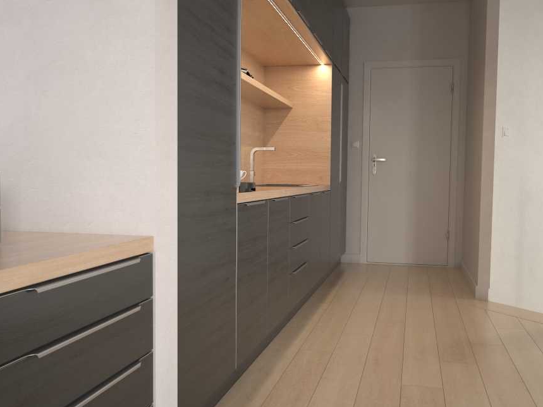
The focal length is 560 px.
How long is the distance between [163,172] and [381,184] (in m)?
4.54

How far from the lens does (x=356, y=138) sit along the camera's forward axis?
5.96 meters

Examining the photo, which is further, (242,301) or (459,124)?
(459,124)

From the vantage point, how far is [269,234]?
9.28 ft

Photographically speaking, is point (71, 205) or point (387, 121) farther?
point (387, 121)

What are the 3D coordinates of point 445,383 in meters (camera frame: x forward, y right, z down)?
(2.49, 0.78, 0.81)

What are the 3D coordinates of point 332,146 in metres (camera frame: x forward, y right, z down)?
(4.91, 0.54, -0.50)

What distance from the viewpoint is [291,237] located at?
3.33 meters

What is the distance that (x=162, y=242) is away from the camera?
162 centimetres

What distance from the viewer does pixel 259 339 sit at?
269 cm

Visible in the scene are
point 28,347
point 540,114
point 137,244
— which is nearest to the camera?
point 28,347

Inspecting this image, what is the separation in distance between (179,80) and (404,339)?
2.13 meters

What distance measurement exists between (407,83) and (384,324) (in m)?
3.14

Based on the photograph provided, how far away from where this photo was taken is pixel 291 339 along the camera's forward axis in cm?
316

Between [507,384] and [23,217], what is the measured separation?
6.92ft

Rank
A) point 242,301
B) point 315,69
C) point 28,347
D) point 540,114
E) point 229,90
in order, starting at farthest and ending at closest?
point 315,69 > point 540,114 > point 242,301 > point 229,90 > point 28,347

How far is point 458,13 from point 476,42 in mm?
974

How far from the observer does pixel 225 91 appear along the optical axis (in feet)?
7.02

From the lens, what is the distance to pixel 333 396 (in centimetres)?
234

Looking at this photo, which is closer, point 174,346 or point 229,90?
point 174,346

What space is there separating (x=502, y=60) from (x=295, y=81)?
5.47 ft

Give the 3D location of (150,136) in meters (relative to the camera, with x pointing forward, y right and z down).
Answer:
(1.57, -0.34, -0.19)

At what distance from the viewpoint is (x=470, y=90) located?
5.29 meters
